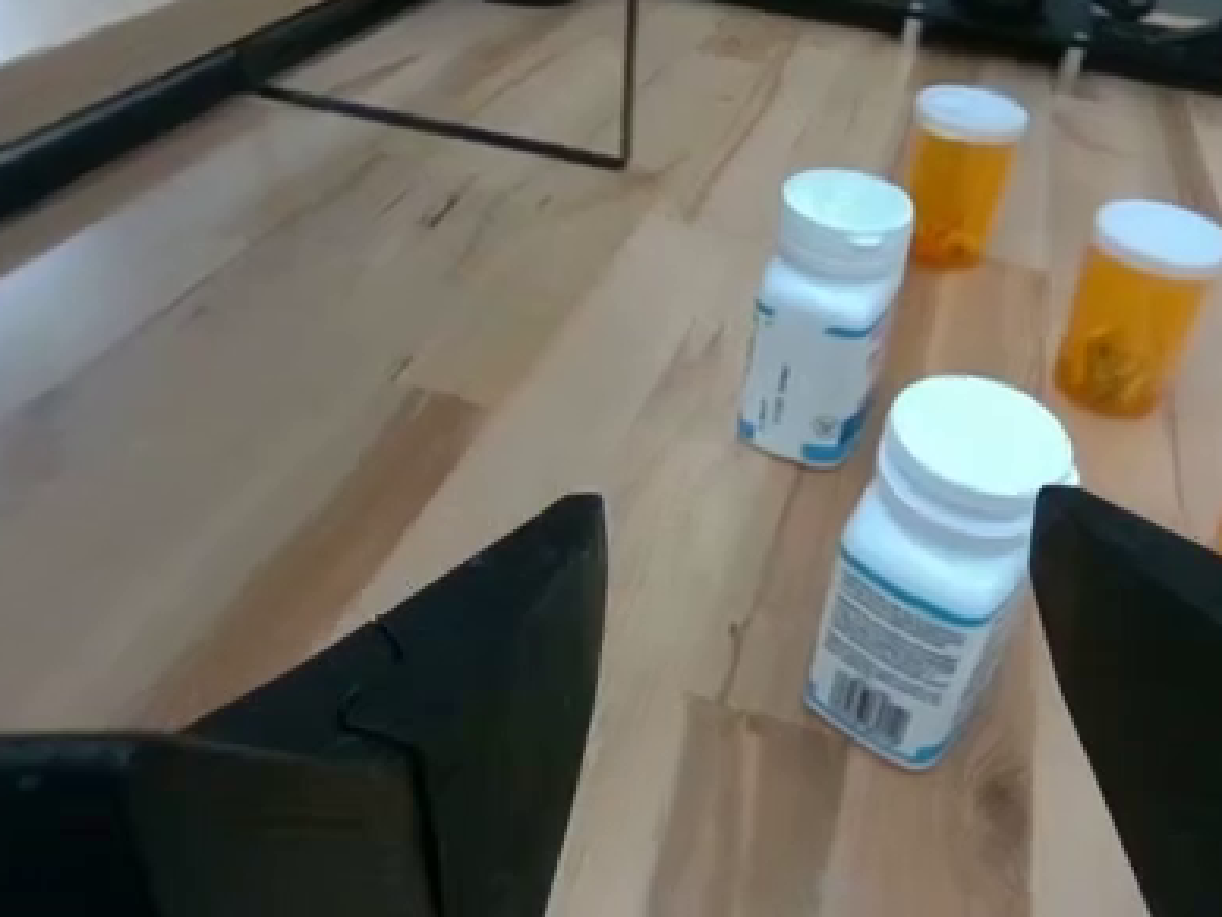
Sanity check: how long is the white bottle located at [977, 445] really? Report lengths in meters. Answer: 0.091 m
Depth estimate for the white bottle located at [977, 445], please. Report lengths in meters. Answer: 0.210 m
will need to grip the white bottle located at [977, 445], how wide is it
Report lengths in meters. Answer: 0.038 m
